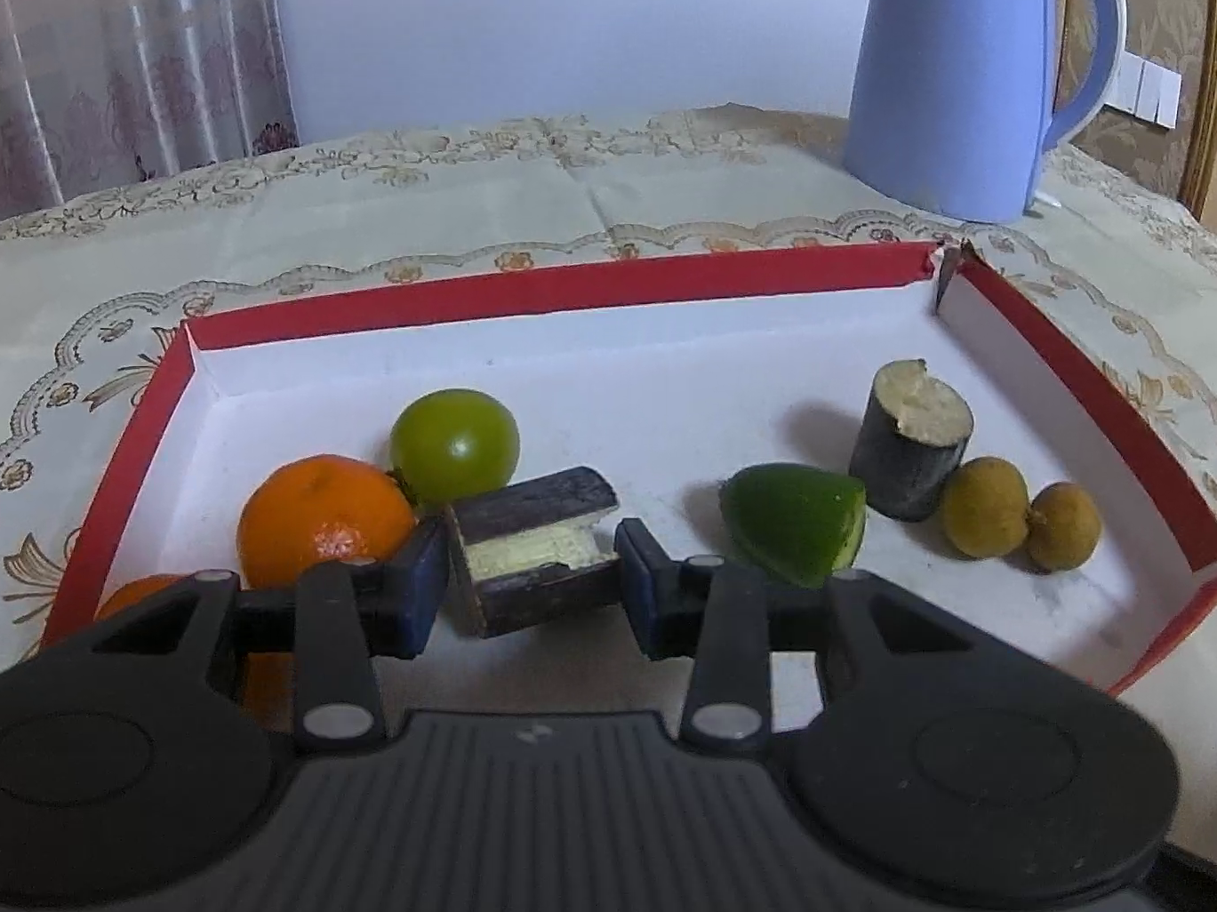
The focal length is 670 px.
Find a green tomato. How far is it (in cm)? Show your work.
Location: (455, 443)
Edge pixels: (392, 460), (515, 426)
Span in pixels = √((515 - 392)² + (460 - 426)²) = 128 px
True span ≈ 3.4 cm
Distance = focal length × true span / span in pixels = 670 × 3.4 / 128 = 17.8 cm
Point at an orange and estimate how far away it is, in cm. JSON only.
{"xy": [327, 507], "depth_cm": 14.1}
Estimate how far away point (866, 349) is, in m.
0.24
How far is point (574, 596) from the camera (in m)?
0.13
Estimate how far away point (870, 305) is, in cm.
25.1
